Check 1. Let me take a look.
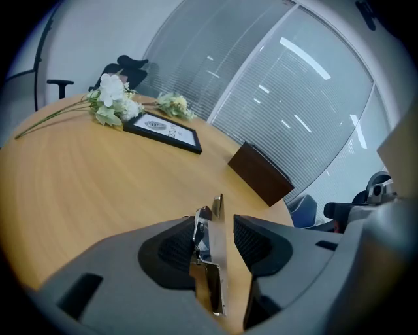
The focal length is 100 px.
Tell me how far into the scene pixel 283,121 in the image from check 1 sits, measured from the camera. The camera is 0.593 meters from pixel 283,121 in the image from check 1.
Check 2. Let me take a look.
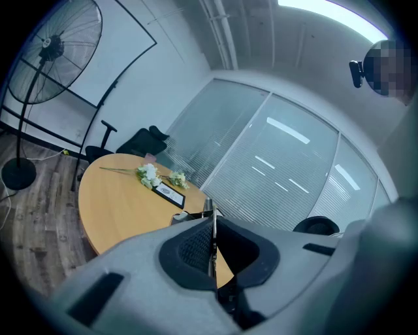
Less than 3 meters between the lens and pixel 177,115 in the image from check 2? Yep.
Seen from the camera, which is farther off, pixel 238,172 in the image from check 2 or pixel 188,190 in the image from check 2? Farther: pixel 238,172 in the image from check 2
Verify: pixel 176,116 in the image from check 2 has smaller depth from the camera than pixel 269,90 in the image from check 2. Nope.
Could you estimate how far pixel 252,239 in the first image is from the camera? About 0.063 meters.
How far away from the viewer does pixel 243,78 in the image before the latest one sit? Looks like 0.545 meters.
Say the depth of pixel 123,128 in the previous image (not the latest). Depth: 0.168 meters.
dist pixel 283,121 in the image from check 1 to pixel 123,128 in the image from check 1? That's roughly 0.879 meters.
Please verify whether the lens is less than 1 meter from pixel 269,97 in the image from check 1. Yep.
